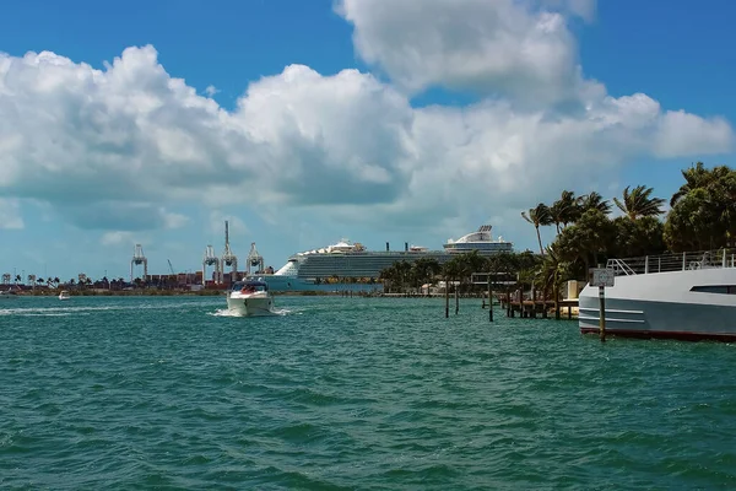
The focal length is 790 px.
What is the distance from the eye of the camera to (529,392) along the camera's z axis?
20.2 m

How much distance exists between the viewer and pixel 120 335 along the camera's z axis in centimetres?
4747

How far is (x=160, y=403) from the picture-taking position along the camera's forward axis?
1947cm

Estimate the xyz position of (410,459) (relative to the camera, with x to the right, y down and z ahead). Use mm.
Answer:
(703, 3556, 13125)

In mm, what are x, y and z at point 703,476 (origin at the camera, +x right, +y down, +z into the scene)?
(5046, 3478, 11883)

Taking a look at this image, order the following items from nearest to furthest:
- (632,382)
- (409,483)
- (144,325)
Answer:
(409,483) < (632,382) < (144,325)

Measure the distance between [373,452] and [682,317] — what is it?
22.6 metres

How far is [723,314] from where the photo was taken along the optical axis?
31.4 metres

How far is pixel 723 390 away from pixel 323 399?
977cm

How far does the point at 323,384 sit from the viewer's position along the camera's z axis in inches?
887

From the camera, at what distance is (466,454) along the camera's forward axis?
13.4 metres

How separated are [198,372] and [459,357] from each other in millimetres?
9747

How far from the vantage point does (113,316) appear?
79.3 m

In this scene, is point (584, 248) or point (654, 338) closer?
point (654, 338)

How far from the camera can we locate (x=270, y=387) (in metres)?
22.3

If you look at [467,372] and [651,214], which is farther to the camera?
[651,214]

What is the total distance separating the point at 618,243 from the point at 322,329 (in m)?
24.4

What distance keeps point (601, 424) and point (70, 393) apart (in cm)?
1410

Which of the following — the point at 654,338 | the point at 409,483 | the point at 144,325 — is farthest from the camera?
the point at 144,325

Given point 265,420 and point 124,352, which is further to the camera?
point 124,352

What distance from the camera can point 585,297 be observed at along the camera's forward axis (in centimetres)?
3638

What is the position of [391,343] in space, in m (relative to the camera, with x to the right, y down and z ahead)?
(1.16, 4.73, 38.28)

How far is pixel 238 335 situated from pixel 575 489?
3627 cm
